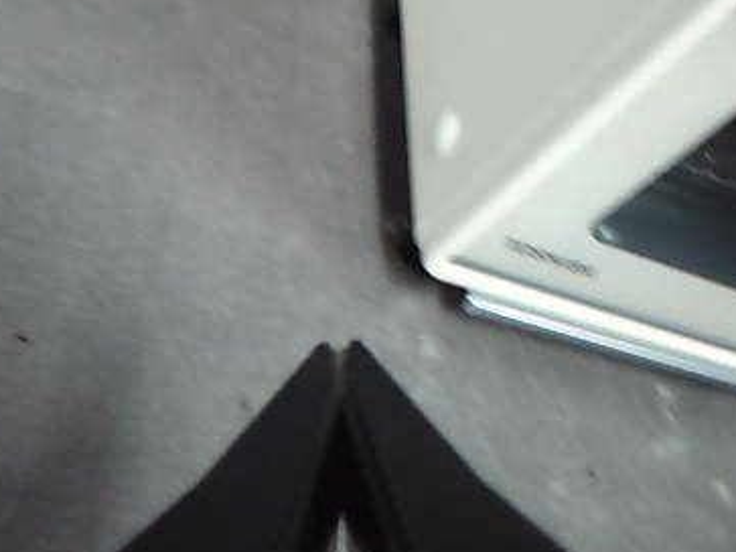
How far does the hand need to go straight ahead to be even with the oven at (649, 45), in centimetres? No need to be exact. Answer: 15 centimetres along the approach axis.
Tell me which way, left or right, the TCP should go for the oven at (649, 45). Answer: Pretty sure it's right.
